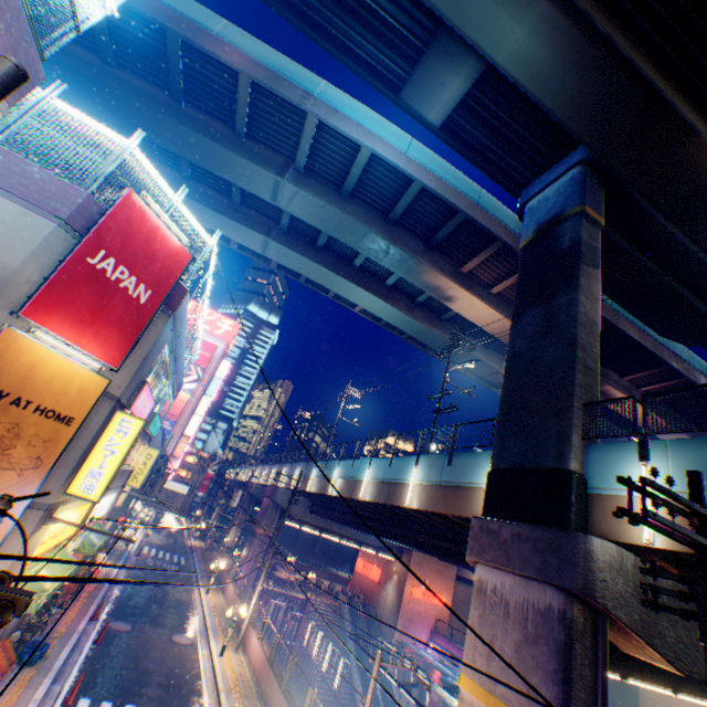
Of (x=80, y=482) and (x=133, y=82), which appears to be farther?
(x=133, y=82)

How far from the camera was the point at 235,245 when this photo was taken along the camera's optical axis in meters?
28.9

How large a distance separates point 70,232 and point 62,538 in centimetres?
1124

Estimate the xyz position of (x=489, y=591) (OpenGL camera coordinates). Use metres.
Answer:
(3.96, -6.91, -10.27)

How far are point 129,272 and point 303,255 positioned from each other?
16154mm

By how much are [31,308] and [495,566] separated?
13821 millimetres

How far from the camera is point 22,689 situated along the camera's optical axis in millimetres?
11312

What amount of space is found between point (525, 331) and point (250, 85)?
17331 mm

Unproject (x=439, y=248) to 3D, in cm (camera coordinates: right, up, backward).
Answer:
(545, 672, -2252)

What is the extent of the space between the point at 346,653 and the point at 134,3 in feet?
162

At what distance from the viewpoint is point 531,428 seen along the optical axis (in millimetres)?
11664

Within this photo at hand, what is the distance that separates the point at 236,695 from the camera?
15.2 metres

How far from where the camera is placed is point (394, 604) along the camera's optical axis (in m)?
38.5

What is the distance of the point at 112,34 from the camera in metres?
17.4

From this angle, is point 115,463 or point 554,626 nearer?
point 554,626

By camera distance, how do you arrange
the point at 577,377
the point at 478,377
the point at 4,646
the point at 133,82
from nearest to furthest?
the point at 577,377 → the point at 4,646 → the point at 133,82 → the point at 478,377

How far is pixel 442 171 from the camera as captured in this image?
779 inches

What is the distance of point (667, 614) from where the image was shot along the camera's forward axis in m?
8.95

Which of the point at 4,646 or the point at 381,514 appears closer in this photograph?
the point at 4,646

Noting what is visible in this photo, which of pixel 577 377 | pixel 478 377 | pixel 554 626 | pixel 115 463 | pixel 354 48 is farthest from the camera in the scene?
pixel 478 377

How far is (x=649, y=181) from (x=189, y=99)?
22.7m

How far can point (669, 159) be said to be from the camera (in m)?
14.3

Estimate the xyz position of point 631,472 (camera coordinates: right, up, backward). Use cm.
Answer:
(717, -307, -912)
